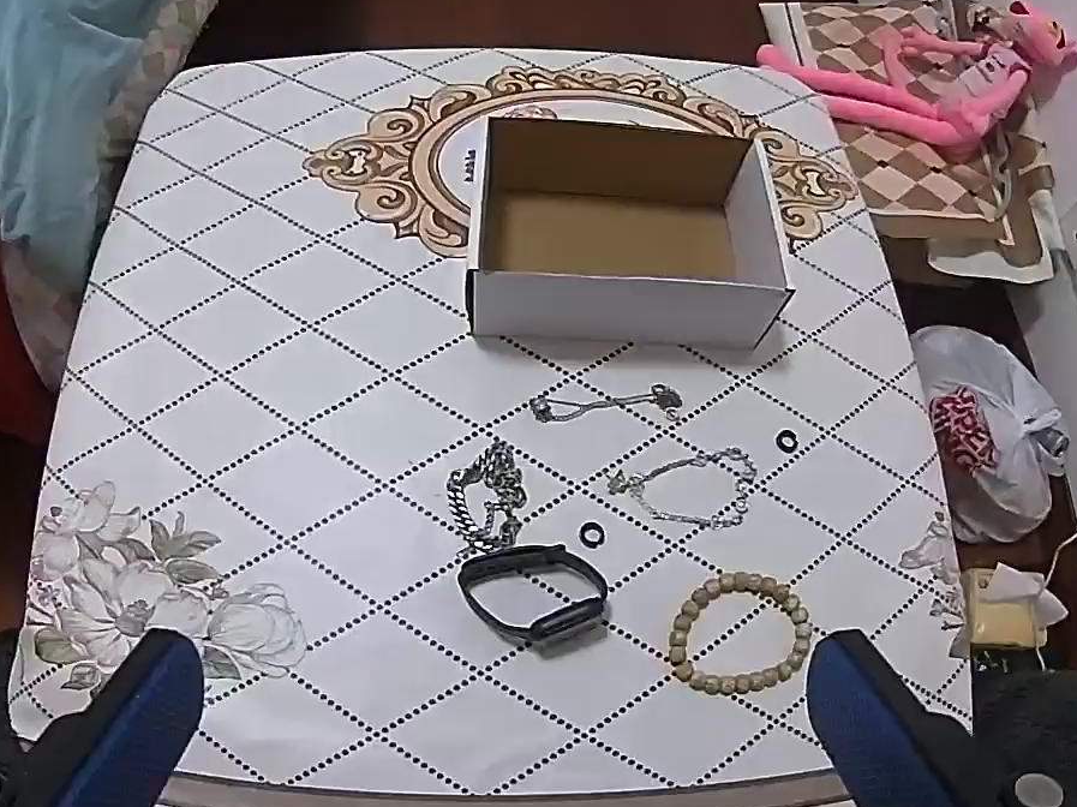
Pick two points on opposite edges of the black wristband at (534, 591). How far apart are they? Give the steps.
True span ≈ 5.2 cm
Endpoints: (526, 546), (545, 643)
Span in the image = √((545 - 526)² + (643 - 546)²) = 99 px
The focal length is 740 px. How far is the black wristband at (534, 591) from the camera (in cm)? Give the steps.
Distance from the camera = focal length × true span / span in the image = 740 × 5.2 / 99 = 38.9 cm
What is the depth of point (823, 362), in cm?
44.6
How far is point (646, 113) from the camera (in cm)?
52.9
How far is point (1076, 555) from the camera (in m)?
0.77
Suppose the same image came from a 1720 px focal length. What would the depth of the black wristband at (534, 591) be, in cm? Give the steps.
Distance from the camera = focal length × true span / span in the image = 1720 × 5.2 / 99 = 90.3 cm
